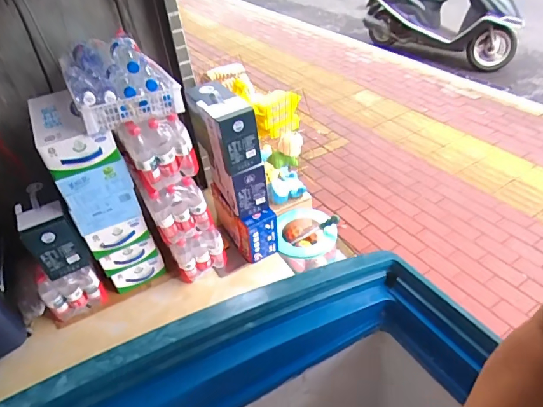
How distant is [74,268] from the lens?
130.0 centimetres

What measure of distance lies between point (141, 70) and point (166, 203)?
0.41 meters

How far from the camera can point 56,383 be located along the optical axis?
0.35 metres

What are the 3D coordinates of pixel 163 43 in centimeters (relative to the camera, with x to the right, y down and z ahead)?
(-40.6, -59.9, 150.7)

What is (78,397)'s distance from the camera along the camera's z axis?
0.35 meters

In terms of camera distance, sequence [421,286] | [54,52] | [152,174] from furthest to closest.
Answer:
1. [54,52]
2. [152,174]
3. [421,286]

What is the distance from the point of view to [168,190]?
4.179ft

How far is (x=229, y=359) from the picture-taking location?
41.1 centimetres

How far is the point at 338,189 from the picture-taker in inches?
90.09

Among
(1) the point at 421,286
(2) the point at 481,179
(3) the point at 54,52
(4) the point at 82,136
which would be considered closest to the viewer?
(1) the point at 421,286

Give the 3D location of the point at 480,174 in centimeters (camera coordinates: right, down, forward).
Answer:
(125.7, -17.4, 242.0)

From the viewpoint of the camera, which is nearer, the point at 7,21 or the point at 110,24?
the point at 7,21

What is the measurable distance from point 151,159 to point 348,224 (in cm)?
115.1

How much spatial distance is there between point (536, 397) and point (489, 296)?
1.53 m

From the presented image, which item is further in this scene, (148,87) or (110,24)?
(110,24)

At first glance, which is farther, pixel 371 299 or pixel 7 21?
pixel 7 21

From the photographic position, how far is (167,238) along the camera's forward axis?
4.546 feet

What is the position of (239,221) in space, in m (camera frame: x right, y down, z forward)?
(-0.120, 0.068, 1.505)

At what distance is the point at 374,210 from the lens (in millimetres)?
2156

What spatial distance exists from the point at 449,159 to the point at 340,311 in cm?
237.6

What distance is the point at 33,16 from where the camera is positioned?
1.27 meters

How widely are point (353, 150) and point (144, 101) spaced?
5.853ft

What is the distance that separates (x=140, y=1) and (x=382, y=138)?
1.82 metres
